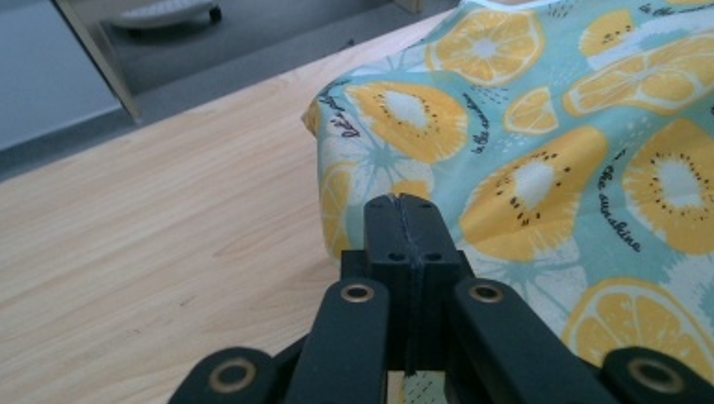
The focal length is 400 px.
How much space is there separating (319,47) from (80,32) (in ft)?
2.44

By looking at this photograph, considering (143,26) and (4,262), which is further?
(143,26)

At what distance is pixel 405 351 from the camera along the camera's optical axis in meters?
0.08

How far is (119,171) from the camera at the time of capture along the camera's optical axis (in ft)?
1.19

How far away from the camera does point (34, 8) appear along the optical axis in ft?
3.26

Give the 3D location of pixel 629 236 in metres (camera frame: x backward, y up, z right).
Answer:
(-0.163, -0.014, 0.111)

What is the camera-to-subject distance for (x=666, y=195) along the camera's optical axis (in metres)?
0.17

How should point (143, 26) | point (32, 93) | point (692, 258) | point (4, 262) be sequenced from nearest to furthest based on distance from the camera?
point (692, 258), point (4, 262), point (32, 93), point (143, 26)

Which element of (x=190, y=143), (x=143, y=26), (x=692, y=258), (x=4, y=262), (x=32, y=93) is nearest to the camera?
(x=692, y=258)

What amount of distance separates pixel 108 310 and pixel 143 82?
4.506 feet

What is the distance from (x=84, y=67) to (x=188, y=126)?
3.288 feet

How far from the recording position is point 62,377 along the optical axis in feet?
0.83

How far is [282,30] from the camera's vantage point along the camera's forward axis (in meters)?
1.58

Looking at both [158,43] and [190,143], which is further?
[158,43]

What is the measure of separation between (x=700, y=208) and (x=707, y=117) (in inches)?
1.60

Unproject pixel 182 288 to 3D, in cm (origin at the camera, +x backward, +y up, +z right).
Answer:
(-28.7, -6.2, -12.5)

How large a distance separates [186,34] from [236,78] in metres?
0.41

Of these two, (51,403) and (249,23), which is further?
(249,23)

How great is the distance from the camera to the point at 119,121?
1279 millimetres

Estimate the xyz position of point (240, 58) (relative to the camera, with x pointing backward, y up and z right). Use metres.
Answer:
(-1.477, 0.527, -0.429)

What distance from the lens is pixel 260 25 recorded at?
1.61 metres

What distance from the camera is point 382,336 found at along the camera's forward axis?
0.06 meters

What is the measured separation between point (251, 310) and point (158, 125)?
0.23m
